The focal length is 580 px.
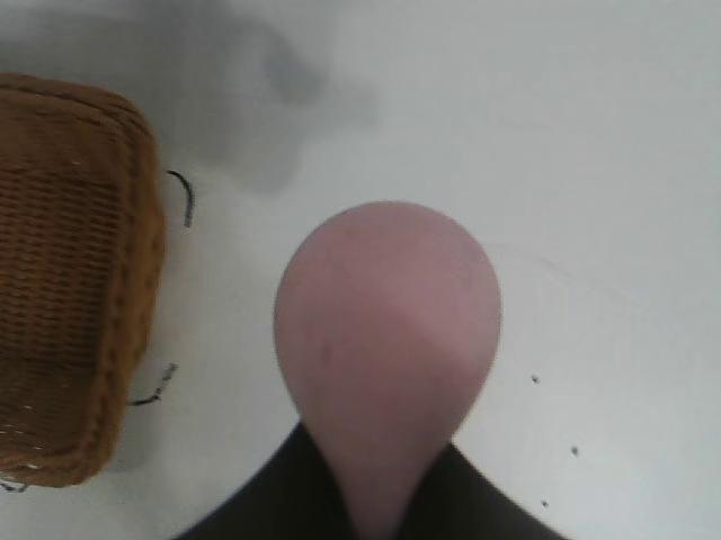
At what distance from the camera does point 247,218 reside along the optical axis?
352 millimetres

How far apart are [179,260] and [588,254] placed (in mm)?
244

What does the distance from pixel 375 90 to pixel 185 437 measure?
0.241 metres

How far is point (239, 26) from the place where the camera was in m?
0.352

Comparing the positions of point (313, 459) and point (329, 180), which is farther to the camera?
point (329, 180)

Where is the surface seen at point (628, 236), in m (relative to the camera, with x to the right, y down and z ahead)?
(0.151, -0.012, 0.334)

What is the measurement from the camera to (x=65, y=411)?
0.317 m

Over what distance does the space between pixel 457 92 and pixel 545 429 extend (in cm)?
20.4

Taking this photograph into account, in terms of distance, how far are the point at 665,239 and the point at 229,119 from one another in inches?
10.43

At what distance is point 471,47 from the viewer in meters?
0.341

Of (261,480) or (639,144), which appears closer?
(261,480)

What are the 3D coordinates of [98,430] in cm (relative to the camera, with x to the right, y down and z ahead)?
(-13.2, 8.6, 29.1)

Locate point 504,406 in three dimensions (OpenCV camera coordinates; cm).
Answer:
(8.2, 8.8, 34.0)

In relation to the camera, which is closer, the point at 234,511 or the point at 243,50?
the point at 234,511

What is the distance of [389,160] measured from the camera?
0.345 meters

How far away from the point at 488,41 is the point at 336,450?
1.011 feet

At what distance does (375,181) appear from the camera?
34.6 centimetres

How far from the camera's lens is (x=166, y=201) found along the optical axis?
0.357 metres

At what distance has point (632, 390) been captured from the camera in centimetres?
33.4

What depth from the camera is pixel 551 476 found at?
0.338m

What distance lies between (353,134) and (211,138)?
87 millimetres
